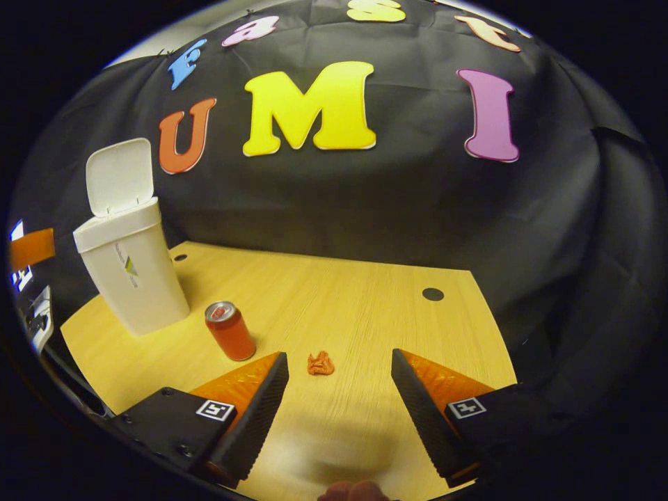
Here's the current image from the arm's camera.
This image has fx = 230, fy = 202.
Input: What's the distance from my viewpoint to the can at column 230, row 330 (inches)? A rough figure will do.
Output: 11in
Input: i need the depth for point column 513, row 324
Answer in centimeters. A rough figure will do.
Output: 55cm
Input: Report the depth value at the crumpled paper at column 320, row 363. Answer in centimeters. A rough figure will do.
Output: 32cm
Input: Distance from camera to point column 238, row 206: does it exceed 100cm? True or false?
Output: False
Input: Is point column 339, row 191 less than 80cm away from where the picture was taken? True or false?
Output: True
